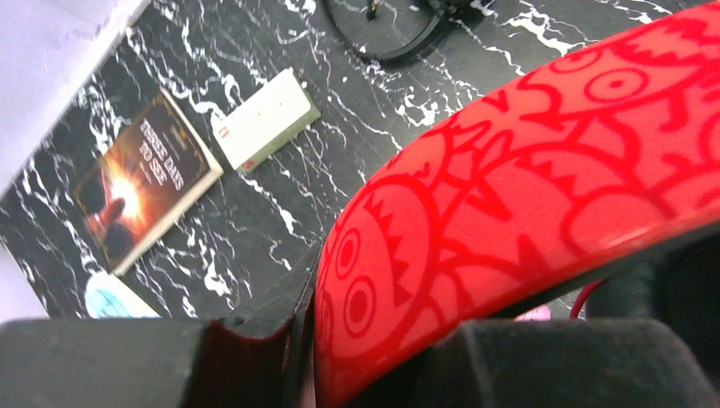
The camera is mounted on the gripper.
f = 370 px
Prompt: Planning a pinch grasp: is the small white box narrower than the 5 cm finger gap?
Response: no

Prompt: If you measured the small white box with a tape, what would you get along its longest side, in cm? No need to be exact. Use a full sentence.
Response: The estimated length of the small white box is 11 cm.

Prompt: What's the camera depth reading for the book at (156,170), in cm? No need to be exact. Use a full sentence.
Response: The distance between the camera and the book at (156,170) comes out to 46 cm.

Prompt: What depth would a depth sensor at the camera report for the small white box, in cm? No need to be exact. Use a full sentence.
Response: Measured from the camera, the small white box is 39 cm away.

